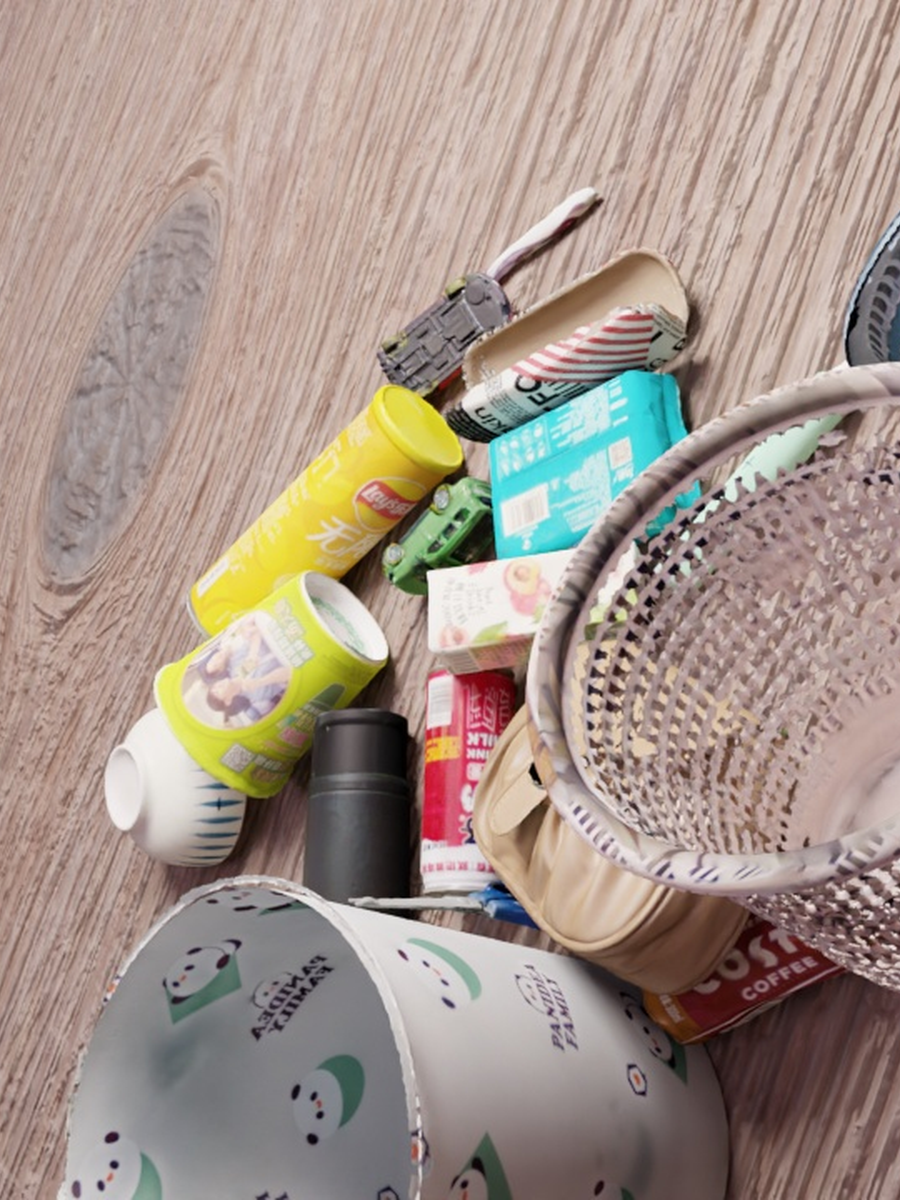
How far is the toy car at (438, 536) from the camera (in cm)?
96.5
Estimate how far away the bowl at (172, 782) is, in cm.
105.1
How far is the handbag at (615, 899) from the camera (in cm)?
77.1
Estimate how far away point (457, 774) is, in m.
0.871
